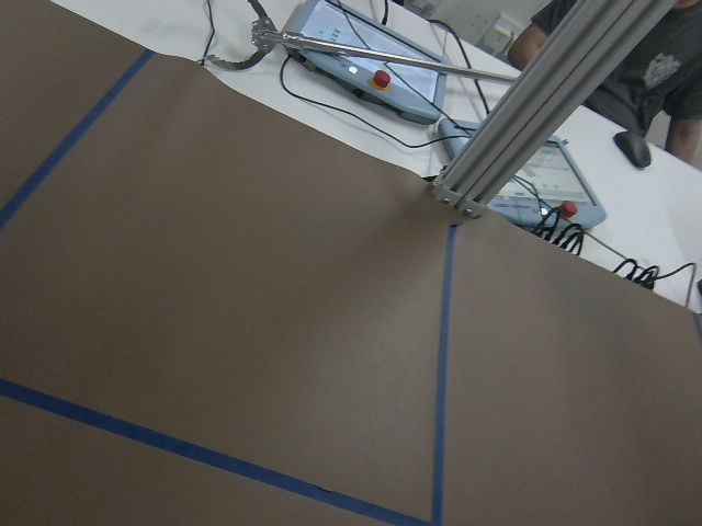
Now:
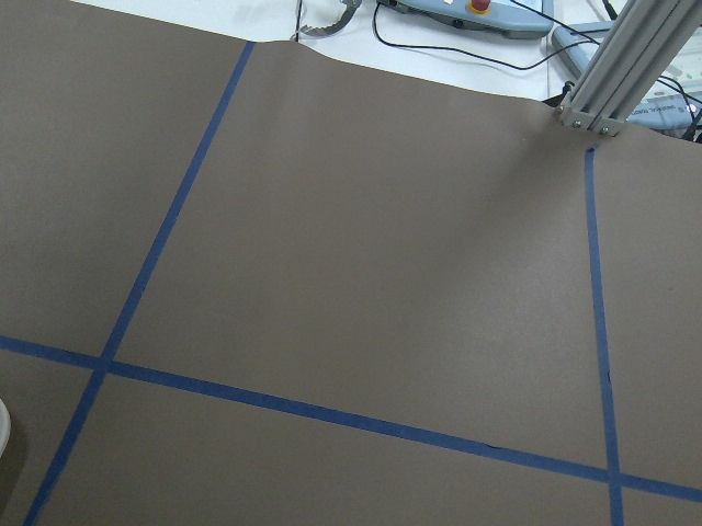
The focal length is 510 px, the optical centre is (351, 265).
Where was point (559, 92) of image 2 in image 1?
[437, 173]
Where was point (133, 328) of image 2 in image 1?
out of view
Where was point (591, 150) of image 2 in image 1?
[454, 226]
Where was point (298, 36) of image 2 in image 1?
[204, 62]
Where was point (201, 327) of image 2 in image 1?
[25, 325]
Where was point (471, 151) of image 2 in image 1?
[350, 204]
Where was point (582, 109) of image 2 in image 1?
[452, 187]
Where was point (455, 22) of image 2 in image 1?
[357, 91]
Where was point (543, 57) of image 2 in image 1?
[428, 141]
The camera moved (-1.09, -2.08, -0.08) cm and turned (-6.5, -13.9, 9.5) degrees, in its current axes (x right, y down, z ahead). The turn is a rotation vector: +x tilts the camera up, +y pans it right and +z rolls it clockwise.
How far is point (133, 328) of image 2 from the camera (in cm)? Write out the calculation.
Match in image 1: out of view, so can't triangulate
Depth by eye ≈ 40.2 cm
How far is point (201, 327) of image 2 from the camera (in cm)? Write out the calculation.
Match in image 1: (25, 325)
Lens distortion: small
With the camera's turn undone = (25, 325) rotated by (6.5, 13.9, -9.5) degrees = (188, 301)
Shift in y = 301 − 327 = -26 px
Pixels from centre = 301 − 265 = 36 px
Depth = (focal length × move down − pixels from centre × move ahead) / shift = (510 × (-2.08) − 36 × (-0.08)) / (-26) = (-1060.8 − (-2.88)) / (-26) = -1057.92 / (-26) = 40.7 cm
